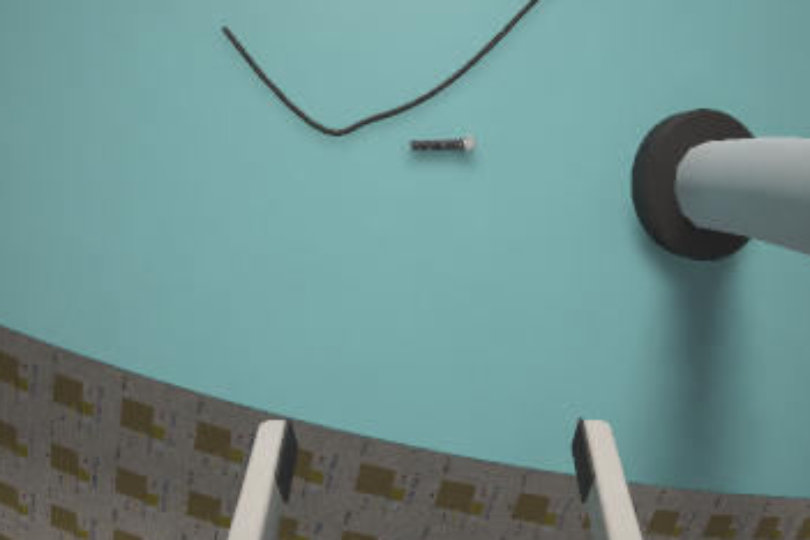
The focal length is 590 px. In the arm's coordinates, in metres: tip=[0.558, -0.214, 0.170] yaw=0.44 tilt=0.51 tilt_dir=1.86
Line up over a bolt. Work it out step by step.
Bolt: pixel (446, 144)
Spot straight below the gripper: (401, 274)
Error right in the picture: about 0.025 m
Error up in the picture: about 0.071 m
Picture right, in the arm's axes = (cos(yaw), sin(yaw)) = (cos(0.44), sin(0.44)) = (0.905, 0.426)
Picture up, in the arm's axes = (-sin(yaw), cos(yaw)) = (-0.426, 0.905)
Move = error right * picture right + error up * picture up = 0.025 * (0.905, 0.426) + 0.071 * (-0.426, 0.905) = (-0.008, 0.075) m
Goal = tip + move = (0.558, -0.214) + (-0.008, 0.075) = (0.550, -0.139) m
Distance to move = sqrt((-0.008)^2 + 0.075^2) = 0.075 m
Lined up before moving (within 0.02 m)? 0.075 >= 0.02, so no
